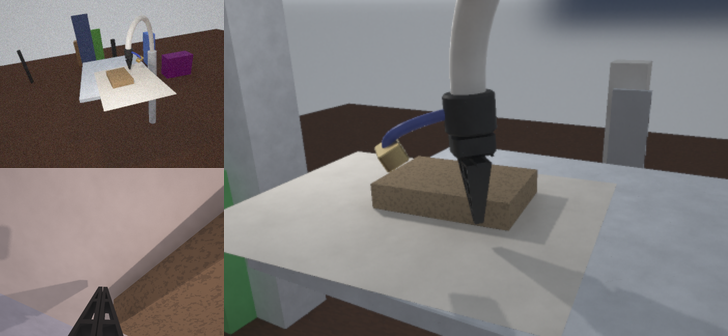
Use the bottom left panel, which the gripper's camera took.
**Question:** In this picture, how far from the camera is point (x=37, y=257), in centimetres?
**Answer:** 14.2 centimetres

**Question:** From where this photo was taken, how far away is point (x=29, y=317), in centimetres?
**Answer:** 21.0 centimetres

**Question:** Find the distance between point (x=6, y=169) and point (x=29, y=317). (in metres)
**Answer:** 0.239 metres

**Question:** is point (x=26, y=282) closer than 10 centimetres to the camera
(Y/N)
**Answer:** N

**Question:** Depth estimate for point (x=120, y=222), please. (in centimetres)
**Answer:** 11.6 centimetres

